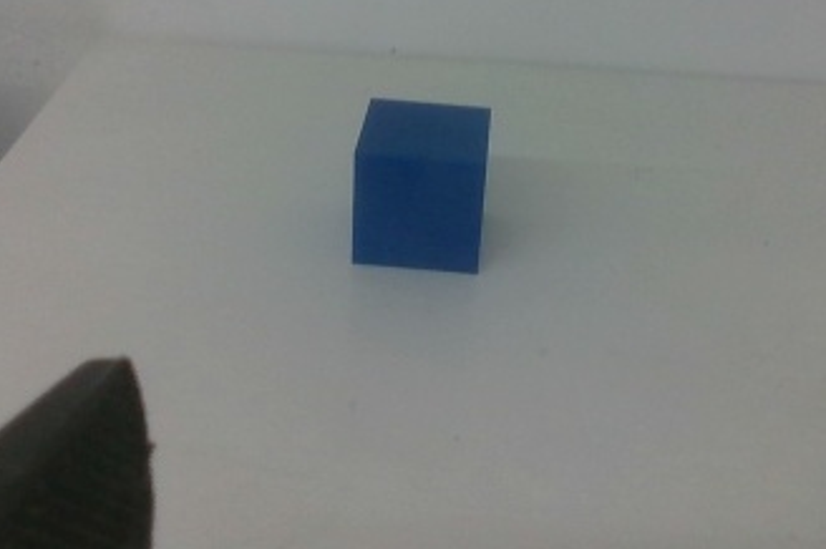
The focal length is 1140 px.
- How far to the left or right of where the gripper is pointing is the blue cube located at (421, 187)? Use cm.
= 2.1 left
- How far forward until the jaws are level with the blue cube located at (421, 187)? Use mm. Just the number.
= 305
